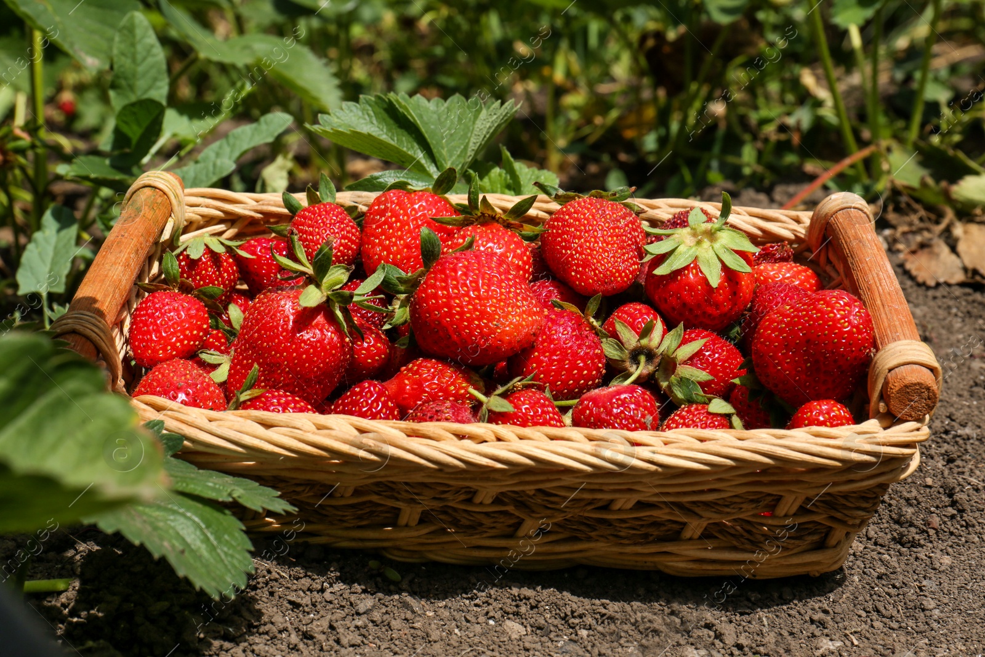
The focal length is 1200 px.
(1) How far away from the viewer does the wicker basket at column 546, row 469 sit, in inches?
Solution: 12.7 inches.
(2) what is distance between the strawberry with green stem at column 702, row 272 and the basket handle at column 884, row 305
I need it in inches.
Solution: 2.2 inches.
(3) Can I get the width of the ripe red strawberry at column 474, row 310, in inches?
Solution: 1.5 inches.
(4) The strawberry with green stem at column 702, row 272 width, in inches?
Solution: 1.4 inches.
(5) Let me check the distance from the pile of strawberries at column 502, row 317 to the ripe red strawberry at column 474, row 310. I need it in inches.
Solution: 0.3 inches.
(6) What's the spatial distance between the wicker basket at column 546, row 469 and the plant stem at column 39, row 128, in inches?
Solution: 10.9 inches.
